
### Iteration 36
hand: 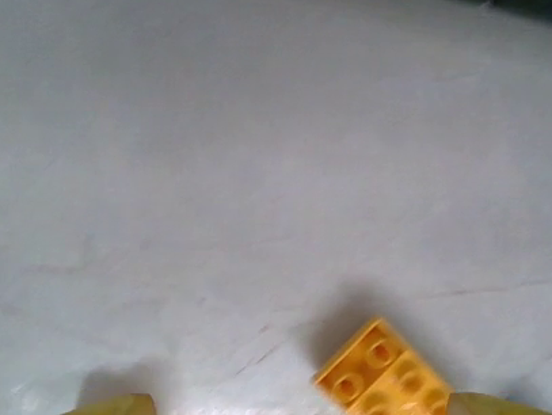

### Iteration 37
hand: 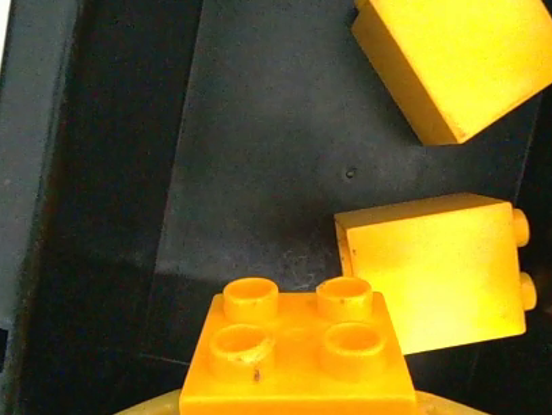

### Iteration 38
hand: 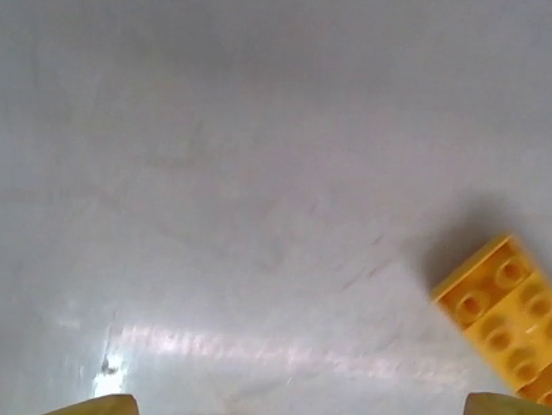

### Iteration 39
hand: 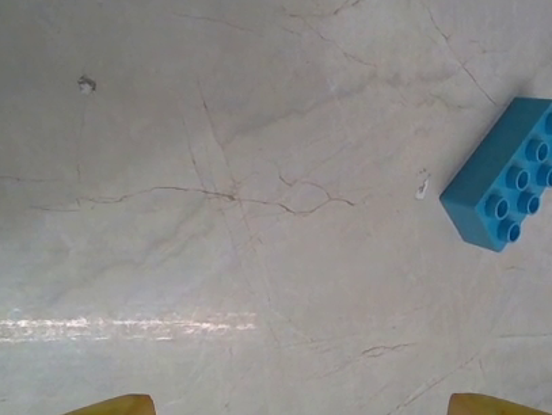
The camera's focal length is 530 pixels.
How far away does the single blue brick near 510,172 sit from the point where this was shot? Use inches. 8.5
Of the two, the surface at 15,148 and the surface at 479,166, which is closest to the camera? surface at 15,148
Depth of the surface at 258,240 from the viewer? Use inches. 7.1
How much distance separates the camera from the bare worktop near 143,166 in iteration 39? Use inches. 6.0
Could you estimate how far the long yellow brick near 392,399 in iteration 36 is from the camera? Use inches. 7.1
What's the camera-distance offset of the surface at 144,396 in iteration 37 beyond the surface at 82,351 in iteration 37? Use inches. 1.7
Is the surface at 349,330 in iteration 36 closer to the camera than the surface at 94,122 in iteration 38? No.
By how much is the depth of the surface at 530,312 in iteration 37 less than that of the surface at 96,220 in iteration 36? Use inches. 1.9
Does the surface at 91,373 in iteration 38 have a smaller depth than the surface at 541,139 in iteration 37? No.
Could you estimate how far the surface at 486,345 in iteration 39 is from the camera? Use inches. 10.7
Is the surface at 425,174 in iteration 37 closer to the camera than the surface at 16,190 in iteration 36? Yes.
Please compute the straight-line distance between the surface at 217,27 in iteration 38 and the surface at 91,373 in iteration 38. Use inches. 4.7
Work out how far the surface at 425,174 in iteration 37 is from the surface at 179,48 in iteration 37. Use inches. 2.9
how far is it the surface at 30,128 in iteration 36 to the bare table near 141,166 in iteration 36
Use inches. 1.4
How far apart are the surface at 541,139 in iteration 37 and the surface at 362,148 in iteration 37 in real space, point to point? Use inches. 1.9
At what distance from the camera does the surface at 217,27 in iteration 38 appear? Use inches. 6.2
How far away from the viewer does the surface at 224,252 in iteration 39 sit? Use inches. 6.8
